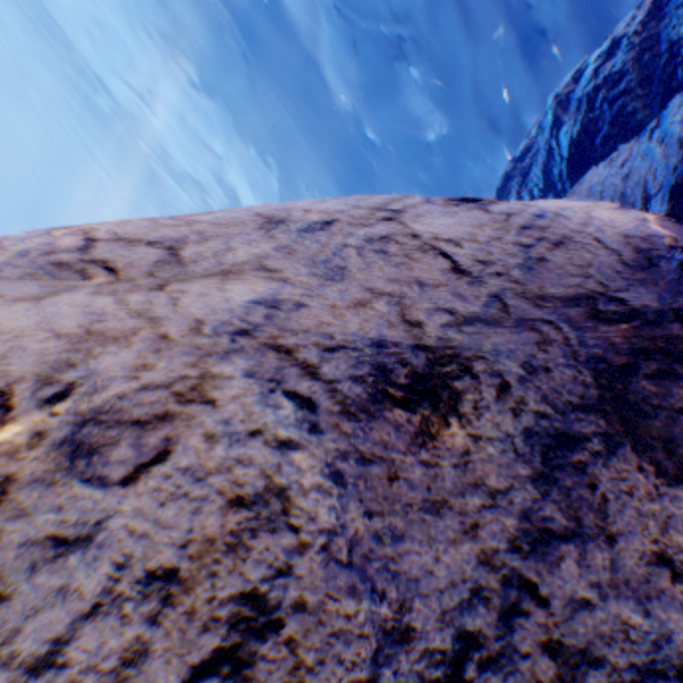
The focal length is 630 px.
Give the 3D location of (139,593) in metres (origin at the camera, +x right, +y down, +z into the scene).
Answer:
(-0.32, 0.39, 1.10)

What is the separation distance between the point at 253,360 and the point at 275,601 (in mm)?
555

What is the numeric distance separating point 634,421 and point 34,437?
1568 millimetres

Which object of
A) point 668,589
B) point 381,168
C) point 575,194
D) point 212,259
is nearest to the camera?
point 668,589

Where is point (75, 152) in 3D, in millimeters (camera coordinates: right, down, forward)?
(-20468, -14828, 47953)

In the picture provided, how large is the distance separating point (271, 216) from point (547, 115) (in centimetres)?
306

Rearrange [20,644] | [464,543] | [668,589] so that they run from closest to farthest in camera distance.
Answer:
[20,644], [464,543], [668,589]

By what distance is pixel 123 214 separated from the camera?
52.3 m

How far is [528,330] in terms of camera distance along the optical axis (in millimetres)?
1967

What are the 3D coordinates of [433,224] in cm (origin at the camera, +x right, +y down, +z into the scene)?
(34, -44, 225)

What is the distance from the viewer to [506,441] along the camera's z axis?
1.73 metres

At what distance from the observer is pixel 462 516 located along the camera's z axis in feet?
5.06

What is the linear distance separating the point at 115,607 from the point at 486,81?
32.3ft

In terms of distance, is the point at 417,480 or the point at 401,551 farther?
the point at 417,480

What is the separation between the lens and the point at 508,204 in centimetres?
245

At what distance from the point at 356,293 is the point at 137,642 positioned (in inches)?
43.6

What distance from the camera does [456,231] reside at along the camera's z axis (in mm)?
2234

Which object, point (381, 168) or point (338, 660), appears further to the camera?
point (381, 168)

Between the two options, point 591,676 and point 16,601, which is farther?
point 591,676

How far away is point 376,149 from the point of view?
1354 cm

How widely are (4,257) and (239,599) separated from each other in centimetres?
128

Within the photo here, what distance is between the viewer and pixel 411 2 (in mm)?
9307

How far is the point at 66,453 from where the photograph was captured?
1200 millimetres
